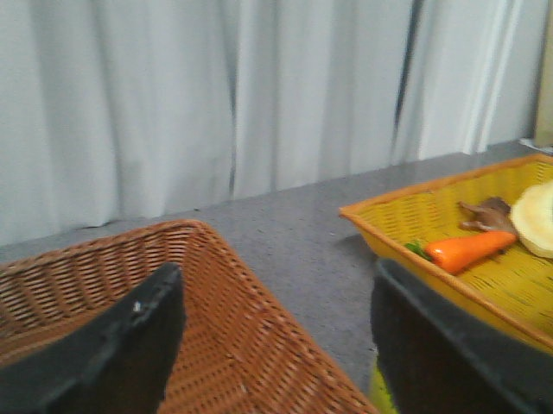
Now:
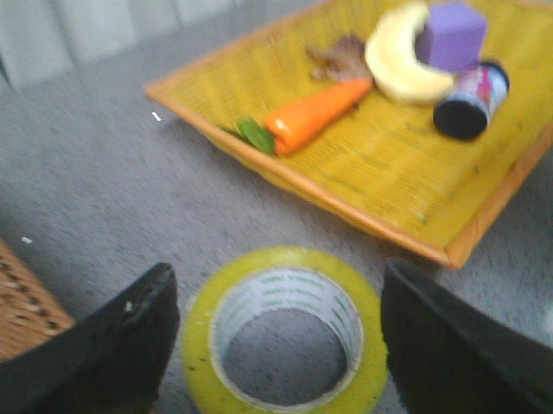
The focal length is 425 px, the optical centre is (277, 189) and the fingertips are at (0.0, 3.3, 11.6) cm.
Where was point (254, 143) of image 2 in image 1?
[422, 256]
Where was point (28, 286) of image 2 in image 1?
[276, 306]
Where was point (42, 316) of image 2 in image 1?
[287, 324]
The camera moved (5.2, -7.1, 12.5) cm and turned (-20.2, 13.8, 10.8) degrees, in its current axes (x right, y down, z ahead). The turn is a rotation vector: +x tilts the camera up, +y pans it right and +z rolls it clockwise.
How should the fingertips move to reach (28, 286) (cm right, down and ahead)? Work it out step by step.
In image 1: (276, 306)
Lens distortion: small
Without the rotation = (276, 306) rotated by (20.2, -13.8, -10.8) degrees = (181, 162)
Disparity in x = 181 − 28 = 153 px
Pixels from centre = 181 − 277 = -96 px
Depth = (focal length × move right − pixels from centre × move ahead) ÷ disparity = (425 × 5.2 − (-96) × 12.5) ÷ 153 = (2210 − (-1200)) ÷ 153 = 3410 ÷ 153 = 22.3 cm
Right of the camera ≈ -12.9 cm
Down from the camera ≈ 5.0 cm
From the fingertips = (right, down, depth) − fingertips = (-12.9, 5.0, 22.3) − (0.0, 3.3, 11.6) = (-12.9, 1.7, 10.7) cm
Would the fingertips close on that exact spot? no
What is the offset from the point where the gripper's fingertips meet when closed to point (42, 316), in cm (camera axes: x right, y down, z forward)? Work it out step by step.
In image 1: (287, 324)
Lens distortion: small
Without the rotation = (287, 324) rotated by (20.2, -13.8, -10.8) degrees = (195, 177)
Disparity in x = 195 − 42 = 153 px
Pixels from centre = 195 − 277 = -82 px
Depth = (focal length × move right − pixels from centre × move ahead) ÷ disparity = (425 × 5.2 − (-82) × 12.5) ÷ 153 = (2210 − (-1025)) ÷ 153 = 3235 ÷ 153 = 21.1 cm
Right of the camera ≈ -11.5 cm
Down from the camera ≈ 6.2 cm
From the fingertips = (right, down, depth) − fingertips = (-11.5, 6.2, 21.1) − (0.0, 3.3, 11.6) = (-11.5, 2.9, 9.5) cm
Would the fingertips close on that exact spot? no
